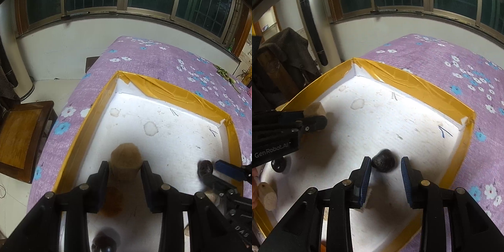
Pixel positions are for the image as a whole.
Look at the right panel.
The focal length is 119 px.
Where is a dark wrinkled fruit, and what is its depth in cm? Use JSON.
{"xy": [384, 161], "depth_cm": 11.2}
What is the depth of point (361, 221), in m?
0.098
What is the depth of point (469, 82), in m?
0.208
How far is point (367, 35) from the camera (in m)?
1.122
